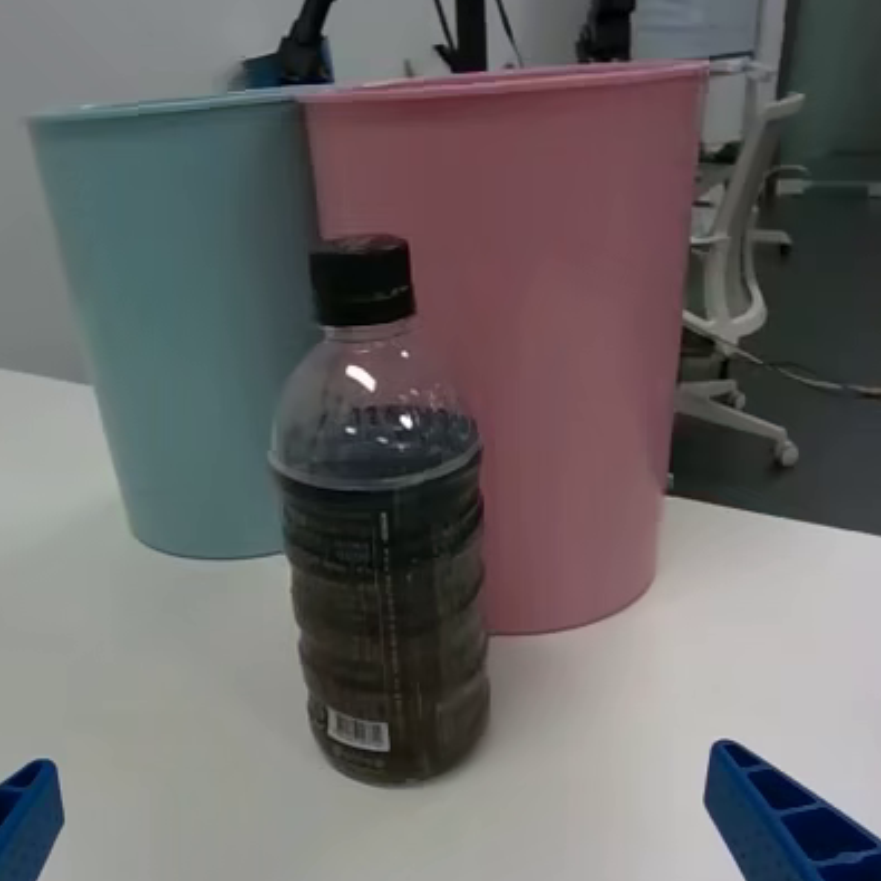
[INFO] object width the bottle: 6.2 cm
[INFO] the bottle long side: 18.4 cm
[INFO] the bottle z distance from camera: 25.7 cm
